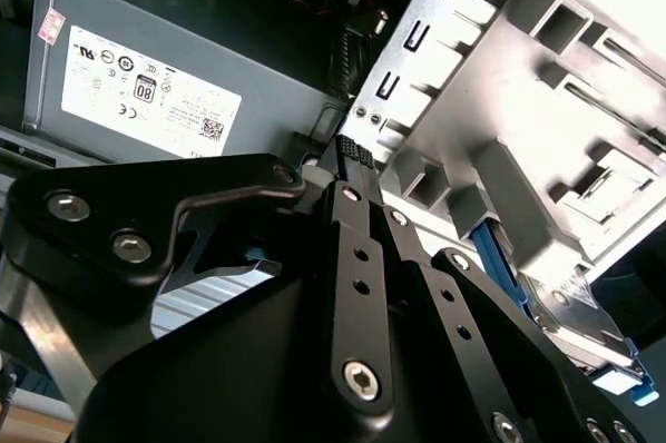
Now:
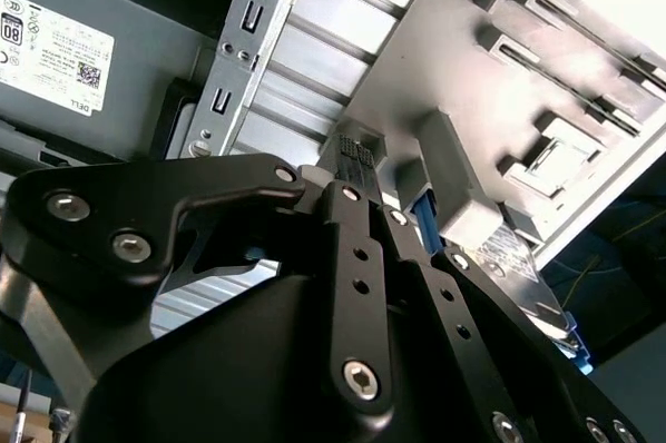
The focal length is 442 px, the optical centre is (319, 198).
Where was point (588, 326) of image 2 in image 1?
hidden
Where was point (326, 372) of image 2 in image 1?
on the gripper
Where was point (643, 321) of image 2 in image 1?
[654, 327]
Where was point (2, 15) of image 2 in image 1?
[138, 76]
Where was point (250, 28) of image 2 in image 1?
[383, 95]
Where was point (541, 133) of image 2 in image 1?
[596, 162]
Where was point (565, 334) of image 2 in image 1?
[630, 362]
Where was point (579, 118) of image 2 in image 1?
[633, 149]
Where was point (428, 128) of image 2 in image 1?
[486, 158]
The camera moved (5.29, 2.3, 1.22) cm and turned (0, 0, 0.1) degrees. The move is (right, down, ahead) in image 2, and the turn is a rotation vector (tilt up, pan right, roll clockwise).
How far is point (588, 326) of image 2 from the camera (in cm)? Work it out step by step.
Same point in image 1: hidden, so can't triangulate
Depth ~ 168.1 cm
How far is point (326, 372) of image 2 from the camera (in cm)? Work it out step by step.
Same point in image 1: it moves with the camera, so can't triangulate
Depth ~ 6.3 cm
